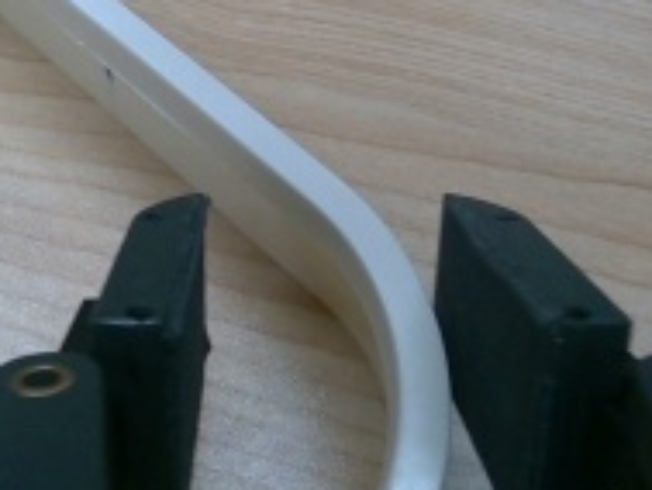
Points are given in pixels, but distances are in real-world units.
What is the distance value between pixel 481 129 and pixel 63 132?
0.083 m

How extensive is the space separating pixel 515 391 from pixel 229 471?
0.054m

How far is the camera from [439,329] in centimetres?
8.9

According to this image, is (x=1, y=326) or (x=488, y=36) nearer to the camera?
(x=1, y=326)

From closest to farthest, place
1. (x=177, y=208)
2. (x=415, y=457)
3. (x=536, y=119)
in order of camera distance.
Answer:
(x=415, y=457)
(x=177, y=208)
(x=536, y=119)

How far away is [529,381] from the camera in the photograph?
75mm

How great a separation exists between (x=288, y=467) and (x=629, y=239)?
3.06 inches

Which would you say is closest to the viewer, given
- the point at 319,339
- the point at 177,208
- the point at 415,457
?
the point at 415,457

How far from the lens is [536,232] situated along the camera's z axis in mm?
89

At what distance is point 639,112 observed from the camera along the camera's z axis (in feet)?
0.531

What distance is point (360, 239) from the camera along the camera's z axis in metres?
0.107

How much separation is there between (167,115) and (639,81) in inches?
4.20

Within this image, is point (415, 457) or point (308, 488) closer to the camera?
point (415, 457)

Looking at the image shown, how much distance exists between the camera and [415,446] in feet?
0.271

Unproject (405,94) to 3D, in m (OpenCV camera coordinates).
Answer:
(0.016, -0.031, 0.156)

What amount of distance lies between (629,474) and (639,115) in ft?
0.355

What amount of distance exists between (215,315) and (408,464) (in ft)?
0.172

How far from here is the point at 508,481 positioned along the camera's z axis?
8.1 centimetres

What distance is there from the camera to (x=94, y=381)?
66 millimetres

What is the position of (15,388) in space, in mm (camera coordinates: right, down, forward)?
(-27, 13, 64)

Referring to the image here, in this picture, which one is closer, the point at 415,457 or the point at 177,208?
the point at 415,457

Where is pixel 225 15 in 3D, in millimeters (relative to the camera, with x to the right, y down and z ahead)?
(-22, -50, 160)

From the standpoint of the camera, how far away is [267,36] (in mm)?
159
